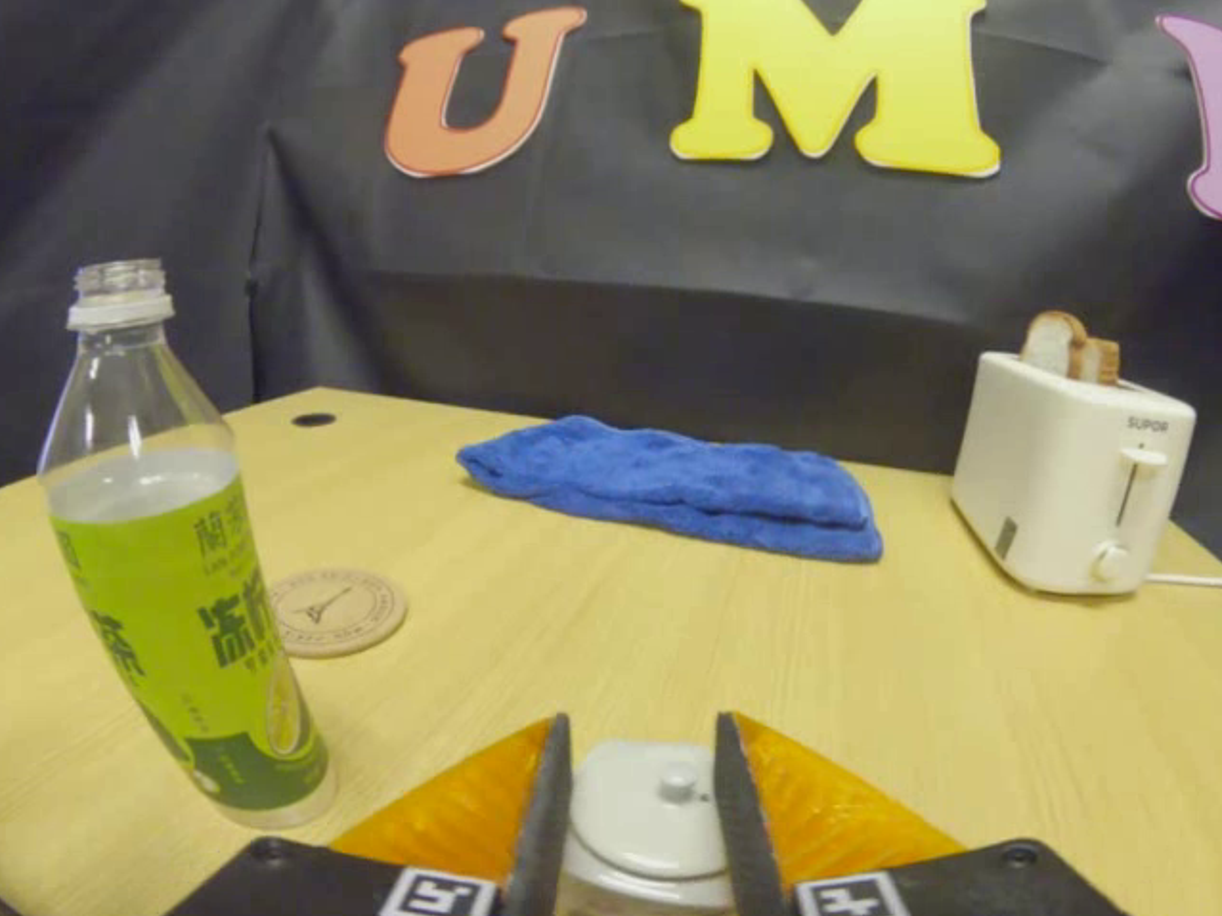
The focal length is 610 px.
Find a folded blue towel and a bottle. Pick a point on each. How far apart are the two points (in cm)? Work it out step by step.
Folded blue towel: at (677, 484), depth ≈ 49.0 cm
Bottle: at (180, 574), depth ≈ 11.7 cm
Gap across the image ≈ 13.8 cm
Depth gap = 49.0 − 11.7 = 37.3 cm
Straight-line distance = √(gap across the image² + depth gap²) = √(13.8² + 37.3²) = 39.8 cm
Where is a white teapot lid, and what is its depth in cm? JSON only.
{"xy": [649, 807], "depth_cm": 11.5}
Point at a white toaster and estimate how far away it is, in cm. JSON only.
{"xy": [1073, 469], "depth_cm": 33.5}
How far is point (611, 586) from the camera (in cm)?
37.1
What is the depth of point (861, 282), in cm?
57.4
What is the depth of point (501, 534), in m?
0.430
